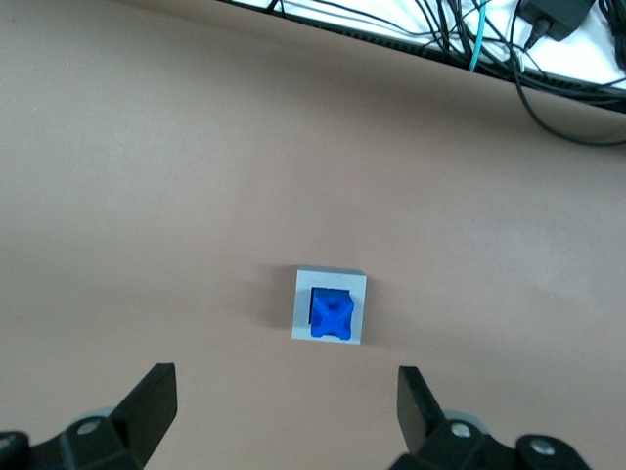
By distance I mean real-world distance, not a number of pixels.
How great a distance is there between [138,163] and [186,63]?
166 millimetres

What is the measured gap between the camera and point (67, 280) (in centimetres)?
56.0

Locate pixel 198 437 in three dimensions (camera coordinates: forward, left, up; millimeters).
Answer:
(567, 181, -305)

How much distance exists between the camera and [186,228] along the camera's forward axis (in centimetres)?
56.3

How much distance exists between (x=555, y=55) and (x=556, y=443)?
0.642 m

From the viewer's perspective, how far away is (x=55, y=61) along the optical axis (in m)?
0.556

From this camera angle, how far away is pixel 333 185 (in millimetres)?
566

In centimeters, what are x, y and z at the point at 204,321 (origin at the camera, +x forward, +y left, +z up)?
(56.5, 16.9, -12.9)

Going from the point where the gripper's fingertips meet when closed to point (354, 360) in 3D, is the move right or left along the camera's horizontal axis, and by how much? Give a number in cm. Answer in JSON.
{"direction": "right", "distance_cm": 6.6}

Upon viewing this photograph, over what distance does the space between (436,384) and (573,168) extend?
0.391 meters

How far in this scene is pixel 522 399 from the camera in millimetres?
574

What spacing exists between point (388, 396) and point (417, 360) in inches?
2.71

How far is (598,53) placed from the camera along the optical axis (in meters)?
0.561

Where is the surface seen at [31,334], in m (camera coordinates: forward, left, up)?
(0.559, 0.428, -0.148)

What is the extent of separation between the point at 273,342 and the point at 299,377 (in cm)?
6.7

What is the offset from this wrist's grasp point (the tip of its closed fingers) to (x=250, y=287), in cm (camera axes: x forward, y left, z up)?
(41.1, 9.0, -2.4)

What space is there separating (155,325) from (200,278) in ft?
0.322

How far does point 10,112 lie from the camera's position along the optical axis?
21.85 inches

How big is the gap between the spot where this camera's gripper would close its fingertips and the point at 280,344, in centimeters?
42.9

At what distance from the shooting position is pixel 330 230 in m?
0.567

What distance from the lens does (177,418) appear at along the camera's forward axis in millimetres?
566

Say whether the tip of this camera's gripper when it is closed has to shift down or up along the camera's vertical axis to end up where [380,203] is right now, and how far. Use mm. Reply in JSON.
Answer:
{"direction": "up", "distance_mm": 102}
